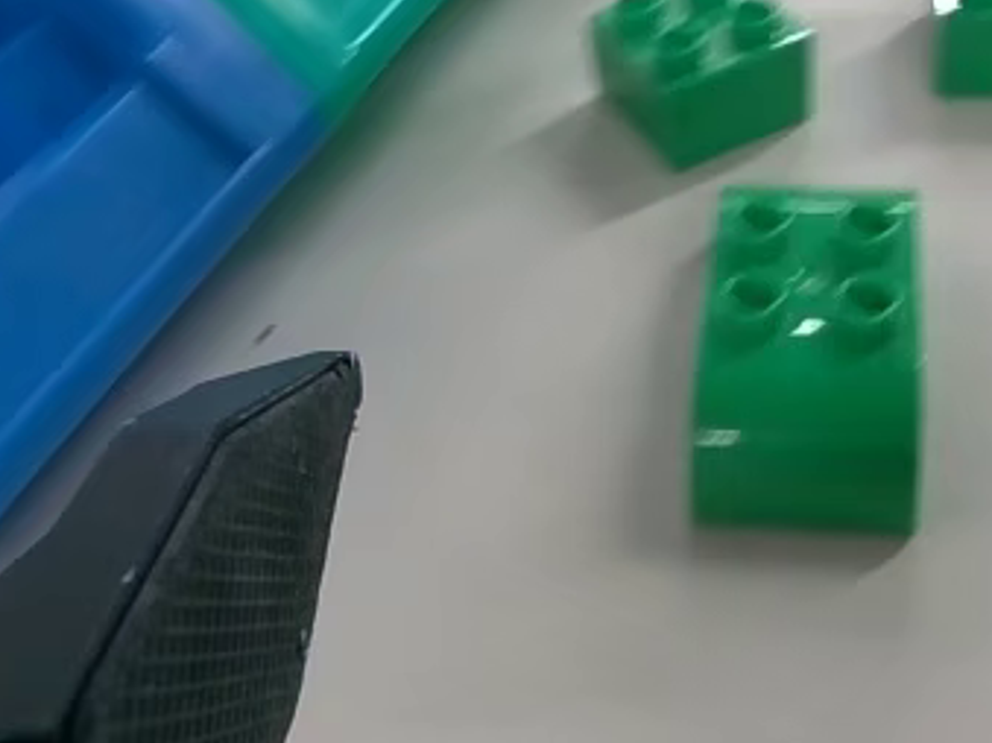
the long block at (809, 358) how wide Approx. 2.9 cm
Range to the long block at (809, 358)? Approx. 15.5 cm
